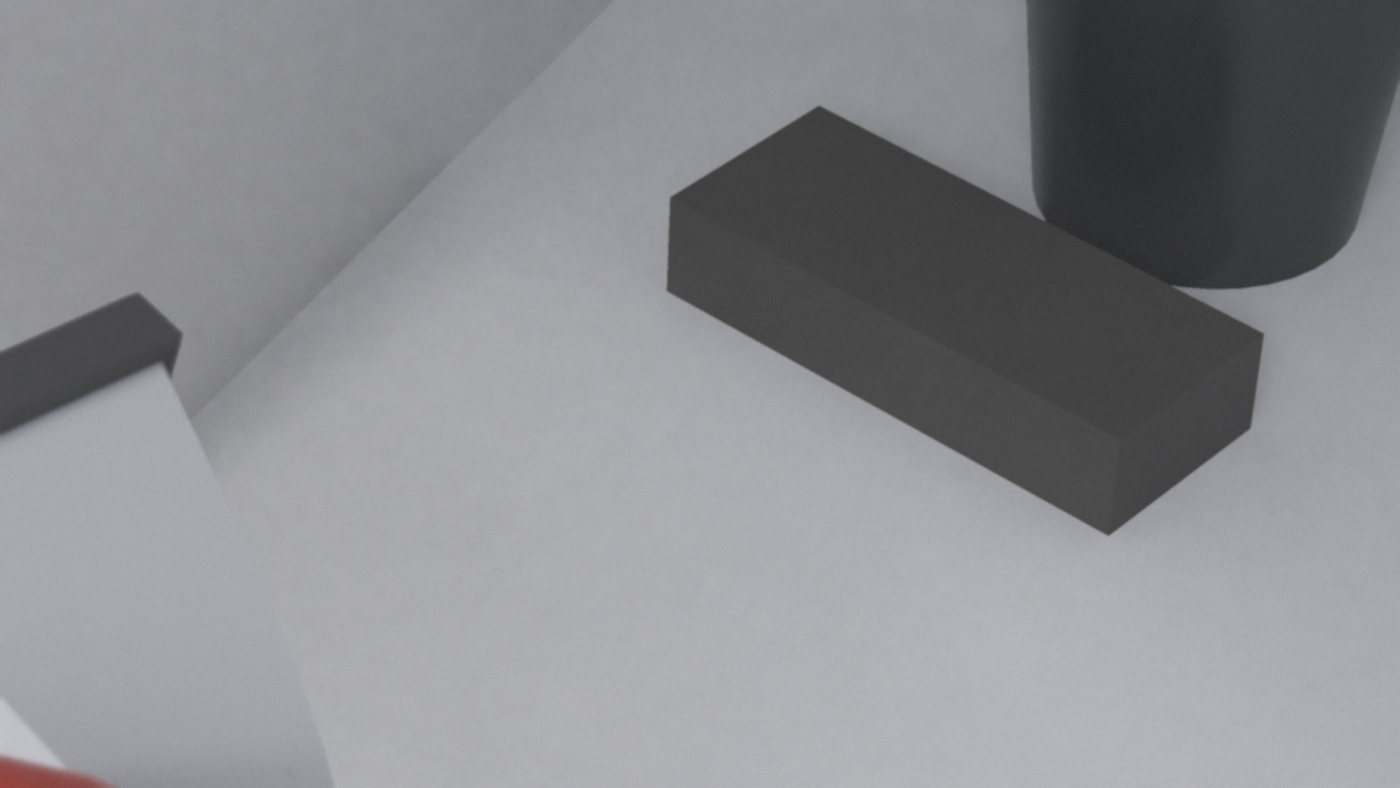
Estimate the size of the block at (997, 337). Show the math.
Physical size ≈ 9.8 cm
Edge pixels: (694, 182), (1219, 451)
Size in the image = sqrt((1219 - 694)^2 + (451 - 182)^2) = 590 px
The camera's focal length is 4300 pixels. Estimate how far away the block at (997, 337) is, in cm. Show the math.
Depth = focal length * physical size / size in the image = 4300 * 9.8 / 590 = 71.4 cm
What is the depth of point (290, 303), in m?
0.71
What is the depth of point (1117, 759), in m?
0.63
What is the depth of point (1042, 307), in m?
0.69
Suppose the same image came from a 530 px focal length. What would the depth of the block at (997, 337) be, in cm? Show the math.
Depth = focal length * physical size / size in the image = 530 * 9.8 / 590 = 8.8 cm
